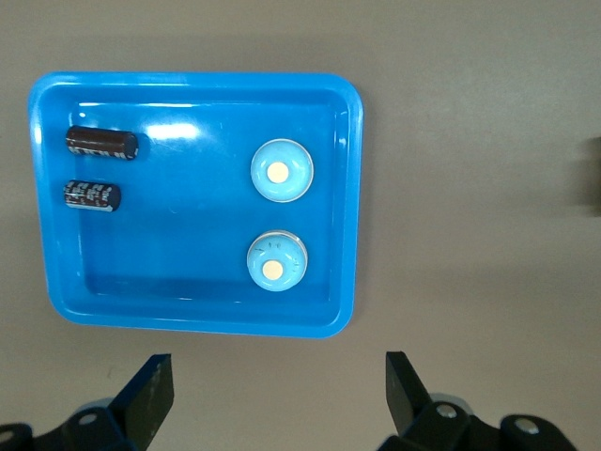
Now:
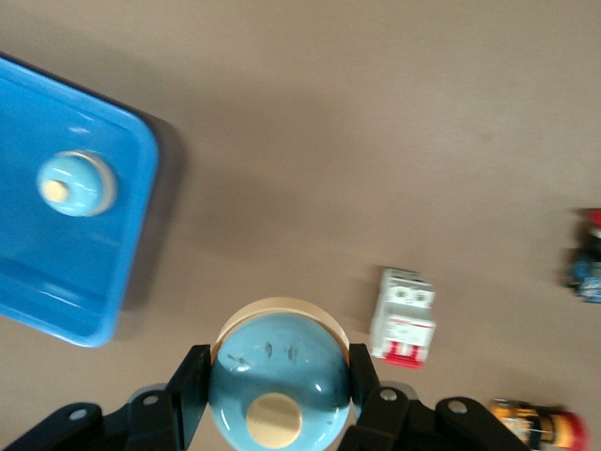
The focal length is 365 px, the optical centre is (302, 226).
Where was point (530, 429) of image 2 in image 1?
out of view
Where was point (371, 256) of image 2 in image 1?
[582, 131]
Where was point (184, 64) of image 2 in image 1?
[351, 23]
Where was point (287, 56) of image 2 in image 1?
out of view
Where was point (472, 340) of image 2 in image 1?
out of view
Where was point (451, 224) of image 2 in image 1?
out of view
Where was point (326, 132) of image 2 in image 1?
[501, 31]
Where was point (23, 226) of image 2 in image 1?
[228, 241]
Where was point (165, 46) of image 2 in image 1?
[330, 14]
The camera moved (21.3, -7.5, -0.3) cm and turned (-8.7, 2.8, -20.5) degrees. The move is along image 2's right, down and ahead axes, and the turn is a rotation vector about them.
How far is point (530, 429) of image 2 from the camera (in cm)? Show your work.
Same point in image 1: out of view, so can't triangulate
Depth by eye: about 36.1 cm
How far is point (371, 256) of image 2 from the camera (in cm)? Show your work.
Same point in image 1: (582, 131)
Lens distortion: small
Corrected for the turn = (582, 131) rotated by (8.7, -2.8, 20.5) degrees = (587, 178)
Disparity in x = 587 - 371 = 216 px
Pixels from centre = 587 - 302 = 285 px
Depth = (focal length * move right - pixels from centre * move ahead) / disparity = (365 * 21.3 - 285 * (-0.3)) / 216 = (7774.5 - (-85.5)) / 216 = 7860 / 216 = 36.4 cm
